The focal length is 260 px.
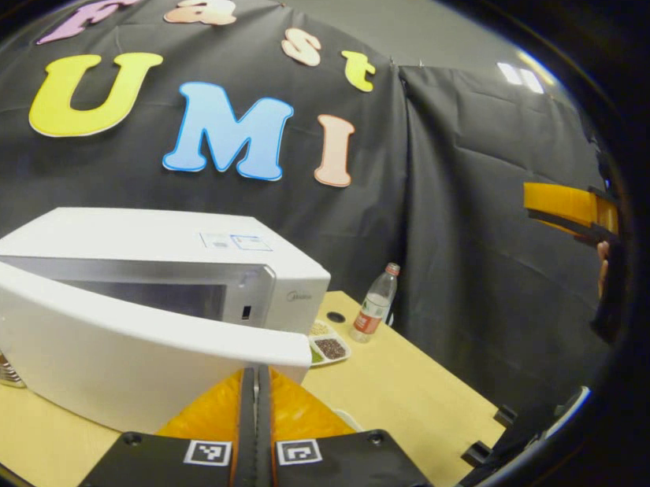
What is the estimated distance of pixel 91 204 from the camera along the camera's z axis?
1.340 ft

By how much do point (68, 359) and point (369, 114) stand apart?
3.876 feet

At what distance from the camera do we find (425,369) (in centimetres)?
55.1

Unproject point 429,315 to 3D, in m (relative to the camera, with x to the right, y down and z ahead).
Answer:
(0.463, 0.325, 0.968)

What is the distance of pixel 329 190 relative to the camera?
89.7 centimetres

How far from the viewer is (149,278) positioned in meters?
0.203

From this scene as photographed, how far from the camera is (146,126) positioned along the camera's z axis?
1.519 ft

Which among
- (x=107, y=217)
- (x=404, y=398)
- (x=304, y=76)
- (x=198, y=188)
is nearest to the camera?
(x=107, y=217)

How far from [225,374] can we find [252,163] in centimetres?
69.1

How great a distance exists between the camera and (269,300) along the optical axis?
27.2 cm

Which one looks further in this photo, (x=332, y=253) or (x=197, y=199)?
(x=332, y=253)

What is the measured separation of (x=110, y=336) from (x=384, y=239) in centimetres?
104.9

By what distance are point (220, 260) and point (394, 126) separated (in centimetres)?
108.7

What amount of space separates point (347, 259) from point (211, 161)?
2.122 feet

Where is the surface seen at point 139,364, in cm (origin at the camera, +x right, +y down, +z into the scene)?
(-11.5, 8.9, 11.1)

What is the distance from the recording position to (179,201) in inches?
23.10

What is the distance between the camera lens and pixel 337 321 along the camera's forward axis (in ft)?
2.285

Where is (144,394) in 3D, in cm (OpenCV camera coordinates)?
(-12.6, 12.9, 11.8)

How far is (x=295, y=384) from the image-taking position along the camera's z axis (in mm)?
113

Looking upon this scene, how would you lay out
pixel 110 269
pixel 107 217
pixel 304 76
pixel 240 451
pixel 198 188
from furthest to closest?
pixel 304 76, pixel 198 188, pixel 107 217, pixel 110 269, pixel 240 451

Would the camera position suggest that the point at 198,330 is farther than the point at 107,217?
No

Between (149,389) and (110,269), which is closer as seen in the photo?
(149,389)

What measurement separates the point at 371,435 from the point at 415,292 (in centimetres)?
100.2
